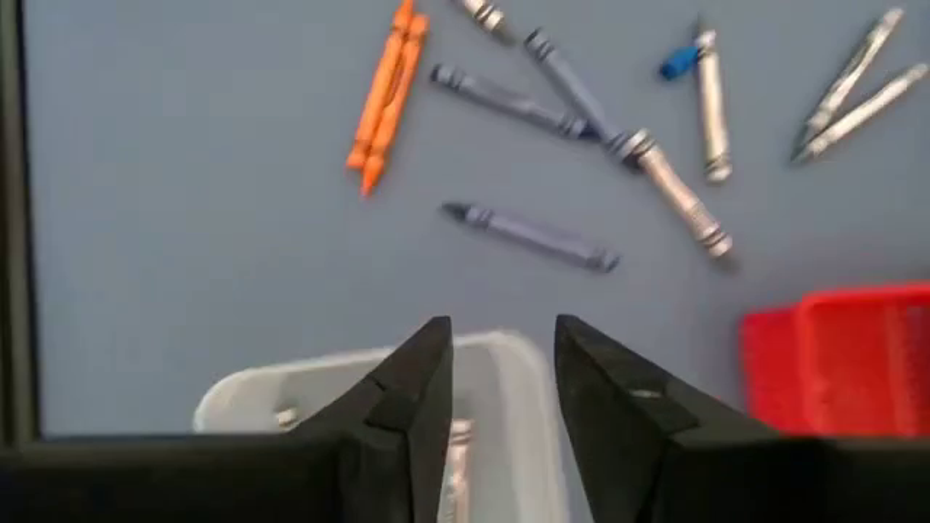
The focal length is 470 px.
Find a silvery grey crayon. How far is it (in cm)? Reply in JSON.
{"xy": [541, 237], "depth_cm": 23.9}
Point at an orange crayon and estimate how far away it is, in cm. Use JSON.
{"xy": [382, 82], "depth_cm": 23.1}
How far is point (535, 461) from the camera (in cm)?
23.9
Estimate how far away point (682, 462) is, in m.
0.059
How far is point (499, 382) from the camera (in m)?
0.239
